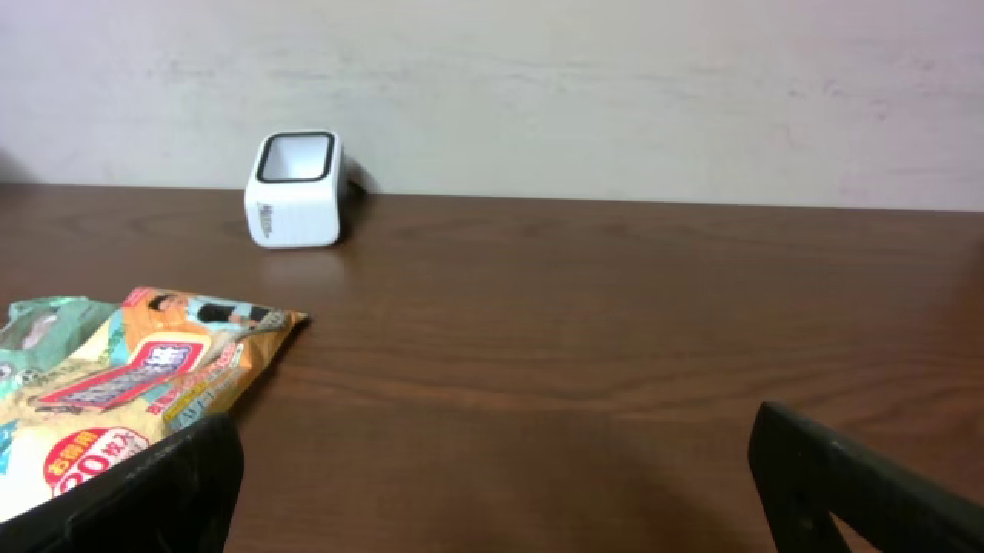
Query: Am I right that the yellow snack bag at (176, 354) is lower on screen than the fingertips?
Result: no
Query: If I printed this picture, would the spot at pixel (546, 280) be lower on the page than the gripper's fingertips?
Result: no
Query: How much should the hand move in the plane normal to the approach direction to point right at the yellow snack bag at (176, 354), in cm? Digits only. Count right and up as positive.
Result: [-20.5, -11.1]
